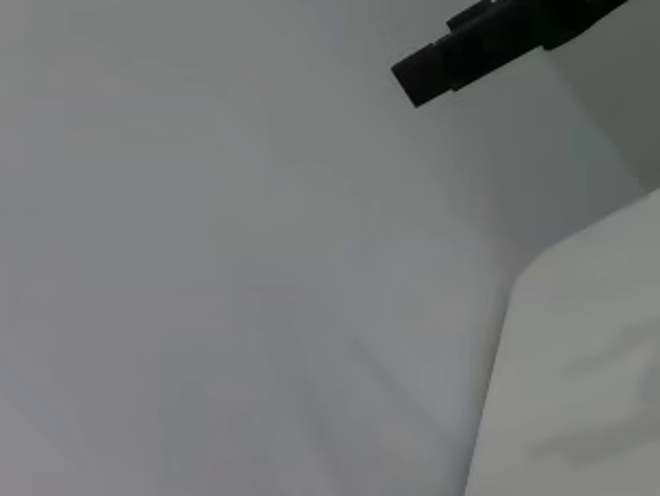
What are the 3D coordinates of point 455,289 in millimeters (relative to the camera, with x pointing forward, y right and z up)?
(690, 64, -21)

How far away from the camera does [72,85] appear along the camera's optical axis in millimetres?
499

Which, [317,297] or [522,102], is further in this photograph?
[522,102]

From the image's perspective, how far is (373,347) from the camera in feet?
1.966

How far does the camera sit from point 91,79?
51.1 cm

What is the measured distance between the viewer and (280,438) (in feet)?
1.677

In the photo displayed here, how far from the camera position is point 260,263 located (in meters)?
0.552

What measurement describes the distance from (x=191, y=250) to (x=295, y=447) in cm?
8.6

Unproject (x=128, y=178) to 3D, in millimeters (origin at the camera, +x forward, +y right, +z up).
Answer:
(502, -77, 26)

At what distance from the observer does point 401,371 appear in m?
0.613

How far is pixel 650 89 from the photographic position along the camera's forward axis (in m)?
0.913

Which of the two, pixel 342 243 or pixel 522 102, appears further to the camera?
pixel 522 102

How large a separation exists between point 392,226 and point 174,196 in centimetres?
16.9

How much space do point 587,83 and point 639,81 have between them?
33 mm

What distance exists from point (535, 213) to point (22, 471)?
0.468m

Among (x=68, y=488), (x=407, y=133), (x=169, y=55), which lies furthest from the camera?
(x=407, y=133)

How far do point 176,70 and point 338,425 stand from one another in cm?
16.5

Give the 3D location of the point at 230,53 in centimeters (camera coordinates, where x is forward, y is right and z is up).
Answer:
(60.6, -4.6, 9.0)

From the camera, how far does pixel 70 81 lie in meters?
0.498

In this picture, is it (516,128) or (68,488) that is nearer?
(68,488)

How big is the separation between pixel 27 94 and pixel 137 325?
0.310 feet

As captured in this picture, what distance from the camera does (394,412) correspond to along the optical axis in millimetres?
593

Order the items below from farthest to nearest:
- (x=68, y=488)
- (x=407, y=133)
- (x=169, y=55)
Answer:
(x=407, y=133) → (x=169, y=55) → (x=68, y=488)
